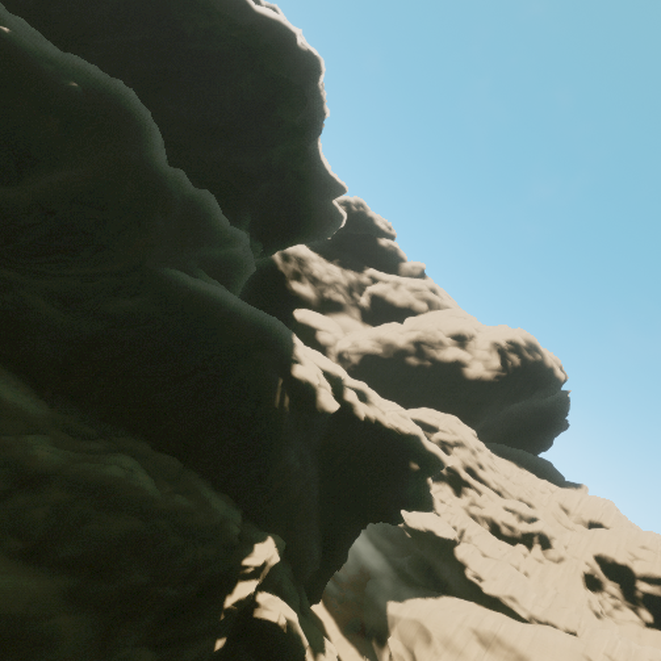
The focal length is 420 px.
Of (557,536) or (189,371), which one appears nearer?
(189,371)

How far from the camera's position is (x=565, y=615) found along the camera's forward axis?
35891 mm

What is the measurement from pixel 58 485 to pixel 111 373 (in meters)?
6.88

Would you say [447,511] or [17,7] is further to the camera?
[447,511]

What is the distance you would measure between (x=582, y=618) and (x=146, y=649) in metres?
37.9

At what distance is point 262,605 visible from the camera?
17.9 metres

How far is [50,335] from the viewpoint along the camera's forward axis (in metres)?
20.8

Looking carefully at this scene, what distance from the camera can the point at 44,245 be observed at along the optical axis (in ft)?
63.8

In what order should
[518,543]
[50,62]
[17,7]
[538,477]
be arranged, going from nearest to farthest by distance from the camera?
1. [50,62]
2. [17,7]
3. [518,543]
4. [538,477]

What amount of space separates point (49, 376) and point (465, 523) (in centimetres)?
4335

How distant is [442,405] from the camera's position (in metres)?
77.7

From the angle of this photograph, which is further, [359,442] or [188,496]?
[359,442]

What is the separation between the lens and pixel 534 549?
45314 mm

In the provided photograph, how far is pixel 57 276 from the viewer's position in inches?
858

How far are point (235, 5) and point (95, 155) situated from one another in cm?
2570

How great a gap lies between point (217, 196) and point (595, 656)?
4920 centimetres

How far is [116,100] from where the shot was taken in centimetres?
2140

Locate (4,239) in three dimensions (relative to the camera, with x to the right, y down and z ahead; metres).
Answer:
(-14.41, -4.06, 19.03)

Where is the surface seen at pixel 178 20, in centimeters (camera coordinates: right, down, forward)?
(-1237, -2532, 3392)

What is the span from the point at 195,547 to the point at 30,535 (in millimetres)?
5859

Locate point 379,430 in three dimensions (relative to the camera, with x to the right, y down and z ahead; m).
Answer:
(3.73, 7.50, 31.95)

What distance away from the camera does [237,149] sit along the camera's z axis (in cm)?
4238

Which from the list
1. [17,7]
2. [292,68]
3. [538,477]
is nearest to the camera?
[17,7]
